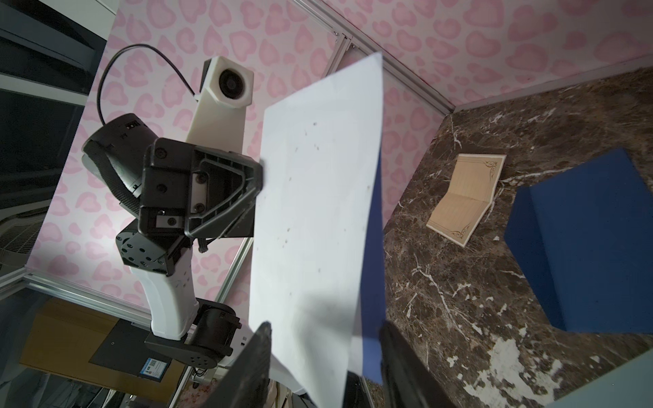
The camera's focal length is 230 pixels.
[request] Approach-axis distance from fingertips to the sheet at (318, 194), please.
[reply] 3.3 centimeters
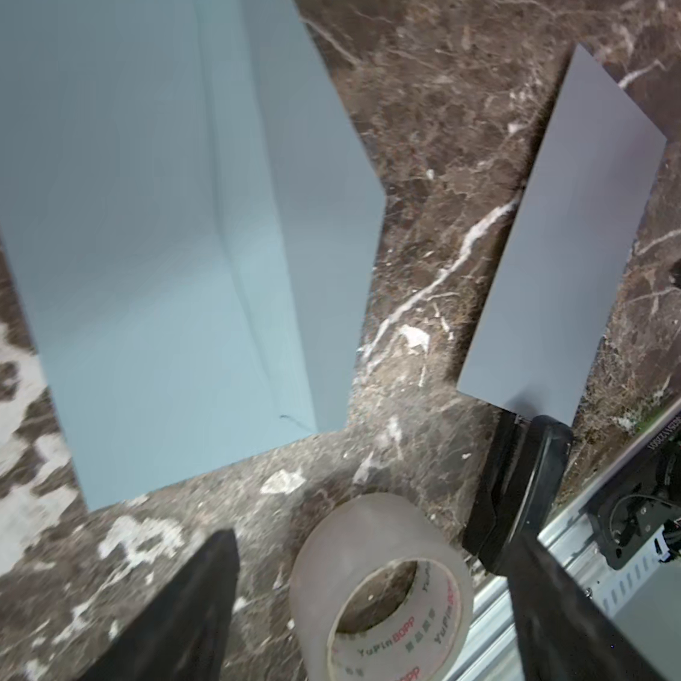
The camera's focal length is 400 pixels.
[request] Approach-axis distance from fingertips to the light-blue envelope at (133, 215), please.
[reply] 11.8 centimeters
